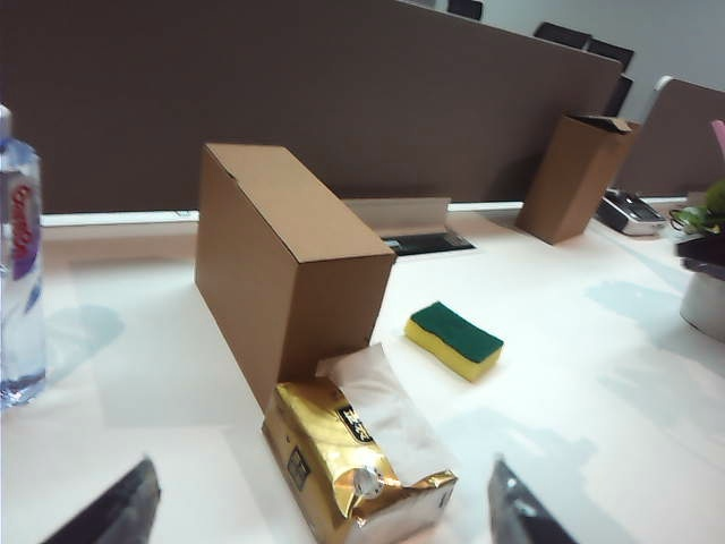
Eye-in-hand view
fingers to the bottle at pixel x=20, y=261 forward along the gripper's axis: 25 centimetres.
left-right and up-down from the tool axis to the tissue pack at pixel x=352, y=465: Left by 1 centimetre, down by 22 centimetres.
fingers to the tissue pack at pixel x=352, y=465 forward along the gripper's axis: 19 centimetres.
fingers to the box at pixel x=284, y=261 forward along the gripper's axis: 29 centimetres.
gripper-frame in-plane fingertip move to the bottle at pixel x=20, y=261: Go 23 centimetres to the left and 8 centimetres down.
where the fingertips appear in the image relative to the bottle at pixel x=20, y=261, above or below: Below.
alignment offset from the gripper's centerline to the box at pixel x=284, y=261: The sideways and vertical offset from the gripper's axis to the box at pixel x=284, y=261 is 6 centimetres to the left and 10 centimetres down.
